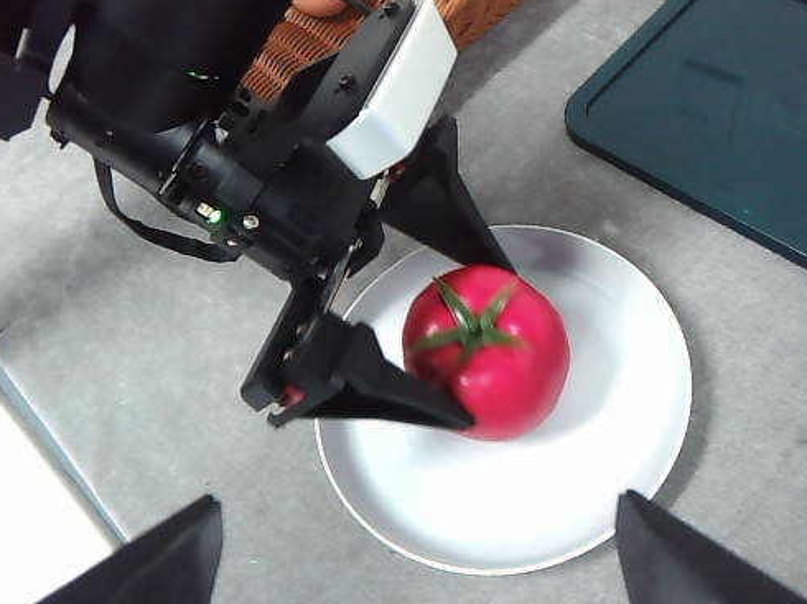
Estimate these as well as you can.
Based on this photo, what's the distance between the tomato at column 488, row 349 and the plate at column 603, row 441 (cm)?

8.5 centimeters.

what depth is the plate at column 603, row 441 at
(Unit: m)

0.349 meters.

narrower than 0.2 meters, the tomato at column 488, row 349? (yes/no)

Yes.

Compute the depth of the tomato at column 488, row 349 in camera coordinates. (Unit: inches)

12.1 inches.

